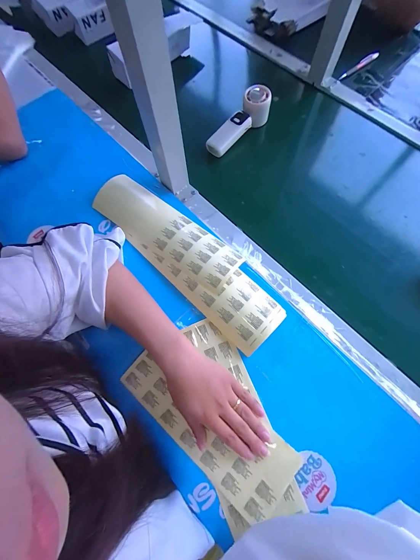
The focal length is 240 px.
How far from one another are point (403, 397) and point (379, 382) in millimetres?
36

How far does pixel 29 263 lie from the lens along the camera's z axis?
0.934 ft

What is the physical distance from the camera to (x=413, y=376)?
1.182 feet

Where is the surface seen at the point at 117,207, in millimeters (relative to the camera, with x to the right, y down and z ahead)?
(-171, -134, 443)

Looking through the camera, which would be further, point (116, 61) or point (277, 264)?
point (116, 61)

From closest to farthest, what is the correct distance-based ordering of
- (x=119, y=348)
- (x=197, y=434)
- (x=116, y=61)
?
1. (x=197, y=434)
2. (x=119, y=348)
3. (x=116, y=61)

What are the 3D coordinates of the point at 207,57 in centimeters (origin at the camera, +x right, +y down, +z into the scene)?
(-0.8, -63.5, 68.3)

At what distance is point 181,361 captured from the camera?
31.6 cm

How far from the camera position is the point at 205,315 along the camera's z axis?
37.5cm

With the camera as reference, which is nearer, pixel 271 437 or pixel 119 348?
pixel 271 437

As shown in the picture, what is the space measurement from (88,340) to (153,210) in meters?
0.246

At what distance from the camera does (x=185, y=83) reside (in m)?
0.650

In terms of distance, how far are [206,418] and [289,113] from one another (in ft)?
2.587

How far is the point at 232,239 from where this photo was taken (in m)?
0.439

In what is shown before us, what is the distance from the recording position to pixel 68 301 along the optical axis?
12.11 inches

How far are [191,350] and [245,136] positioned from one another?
476mm

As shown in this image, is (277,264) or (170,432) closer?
(170,432)

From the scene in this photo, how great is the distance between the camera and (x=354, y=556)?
0.576 feet

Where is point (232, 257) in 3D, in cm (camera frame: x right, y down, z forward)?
(3.7, -3.7, 39.6)

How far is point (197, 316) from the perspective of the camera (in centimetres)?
38.1

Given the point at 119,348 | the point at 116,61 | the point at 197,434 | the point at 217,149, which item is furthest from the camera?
the point at 116,61

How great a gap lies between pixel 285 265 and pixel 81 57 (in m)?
0.833

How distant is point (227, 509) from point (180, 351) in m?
0.204
